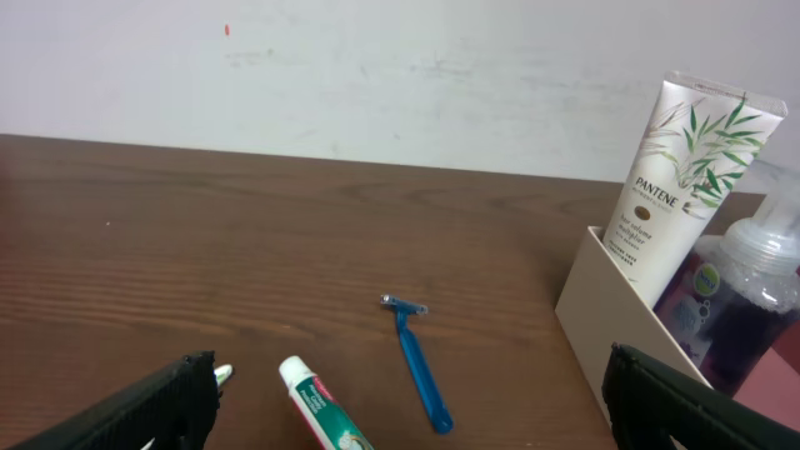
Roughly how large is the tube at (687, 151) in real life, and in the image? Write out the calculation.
True size ≈ 12.6 cm
Edge pixels: (615, 261), (731, 87)
Size in the image = √((731 − 615)² + (261 − 87)²) = 209 px
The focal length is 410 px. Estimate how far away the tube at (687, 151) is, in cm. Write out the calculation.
Distance from the camera = focal length × true size ÷ size in the image = 410 × 12.6 ÷ 209 = 24.7 cm
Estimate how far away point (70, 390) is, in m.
0.26
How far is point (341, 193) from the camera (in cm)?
52.9
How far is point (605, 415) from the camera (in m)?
0.28
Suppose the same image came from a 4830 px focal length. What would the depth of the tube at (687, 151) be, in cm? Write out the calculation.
Distance from the camera = focal length × true size ÷ size in the image = 4830 × 12.6 ÷ 209 = 291.2 cm
